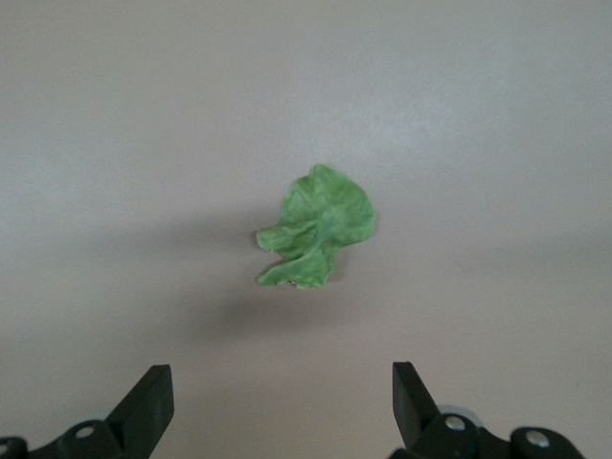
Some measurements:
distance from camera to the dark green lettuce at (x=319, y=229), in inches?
14.0 in
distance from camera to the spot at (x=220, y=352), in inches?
15.0 in
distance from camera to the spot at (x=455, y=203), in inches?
13.7 in
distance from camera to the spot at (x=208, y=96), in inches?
13.5 in
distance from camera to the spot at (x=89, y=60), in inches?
13.4 in
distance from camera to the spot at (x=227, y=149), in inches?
13.7 in
